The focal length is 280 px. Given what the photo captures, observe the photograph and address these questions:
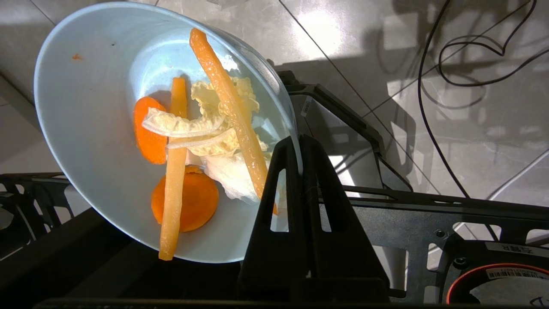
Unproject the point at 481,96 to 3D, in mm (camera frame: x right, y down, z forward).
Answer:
(484, -140, 639)

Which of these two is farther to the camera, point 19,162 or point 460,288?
point 19,162

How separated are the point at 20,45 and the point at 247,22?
3.324 ft

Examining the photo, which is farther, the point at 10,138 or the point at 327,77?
the point at 10,138

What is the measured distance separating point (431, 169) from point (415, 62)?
299mm

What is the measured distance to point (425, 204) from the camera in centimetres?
23.7

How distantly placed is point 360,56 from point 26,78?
4.522 feet

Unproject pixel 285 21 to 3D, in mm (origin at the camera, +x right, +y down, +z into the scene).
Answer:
(26, -350, 714)

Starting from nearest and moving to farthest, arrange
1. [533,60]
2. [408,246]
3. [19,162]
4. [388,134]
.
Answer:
[408,246]
[533,60]
[388,134]
[19,162]

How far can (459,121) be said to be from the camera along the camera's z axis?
2.230 ft

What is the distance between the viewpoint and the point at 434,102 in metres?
0.68

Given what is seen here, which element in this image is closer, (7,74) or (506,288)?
(506,288)

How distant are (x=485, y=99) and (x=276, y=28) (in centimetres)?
53.9

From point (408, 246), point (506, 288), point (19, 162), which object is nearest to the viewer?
point (506, 288)

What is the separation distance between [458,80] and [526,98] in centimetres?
14.7

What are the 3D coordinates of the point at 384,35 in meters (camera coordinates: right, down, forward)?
(0.259, -0.288, 0.651)

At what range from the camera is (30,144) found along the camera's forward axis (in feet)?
3.50

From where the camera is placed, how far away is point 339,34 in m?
0.68

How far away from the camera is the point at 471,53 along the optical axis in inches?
23.97

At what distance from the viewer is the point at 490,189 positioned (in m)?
0.73

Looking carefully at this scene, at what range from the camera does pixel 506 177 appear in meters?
0.70

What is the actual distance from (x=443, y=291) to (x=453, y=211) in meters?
0.07

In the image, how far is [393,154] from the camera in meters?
0.78
